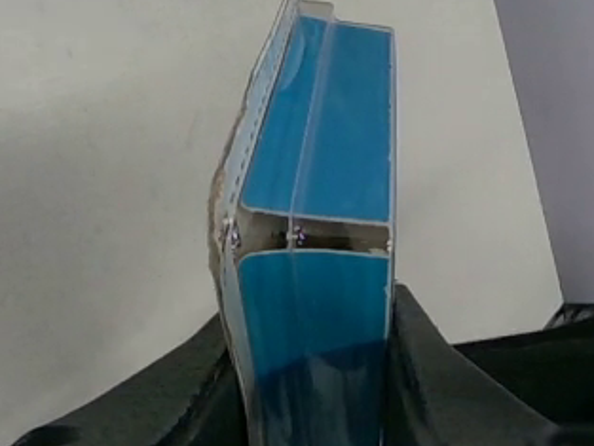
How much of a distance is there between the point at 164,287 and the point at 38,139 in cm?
9.6

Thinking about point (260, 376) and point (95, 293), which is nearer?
point (260, 376)

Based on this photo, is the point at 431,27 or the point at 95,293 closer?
the point at 95,293

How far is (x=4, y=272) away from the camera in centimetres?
32.8

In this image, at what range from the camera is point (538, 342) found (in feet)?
0.72

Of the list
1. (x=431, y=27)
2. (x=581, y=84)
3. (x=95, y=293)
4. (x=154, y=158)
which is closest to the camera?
(x=95, y=293)

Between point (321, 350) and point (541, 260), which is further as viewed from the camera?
point (541, 260)

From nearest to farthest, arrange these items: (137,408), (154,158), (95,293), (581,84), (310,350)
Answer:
(137,408) < (310,350) < (95,293) < (154,158) < (581,84)

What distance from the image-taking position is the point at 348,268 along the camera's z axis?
0.10m

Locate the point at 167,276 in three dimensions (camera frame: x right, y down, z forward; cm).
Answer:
(-6.5, 2.7, 38.9)

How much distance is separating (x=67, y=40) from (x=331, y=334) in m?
0.29

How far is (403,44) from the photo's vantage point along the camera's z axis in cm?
55.9

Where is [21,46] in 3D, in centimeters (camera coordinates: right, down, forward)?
(-12.1, -7.8, 33.8)

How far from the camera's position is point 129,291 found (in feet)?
1.22

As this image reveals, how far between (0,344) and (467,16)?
1.547 ft

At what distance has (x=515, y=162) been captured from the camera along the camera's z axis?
683mm

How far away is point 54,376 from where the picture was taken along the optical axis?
0.34 m

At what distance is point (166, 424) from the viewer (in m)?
0.08

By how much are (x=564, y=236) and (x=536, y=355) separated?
0.61m

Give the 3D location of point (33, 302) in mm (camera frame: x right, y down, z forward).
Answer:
(-115, 35, 336)

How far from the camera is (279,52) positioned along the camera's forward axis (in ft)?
0.42

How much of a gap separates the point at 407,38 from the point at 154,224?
274 millimetres

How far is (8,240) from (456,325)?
37.2 cm
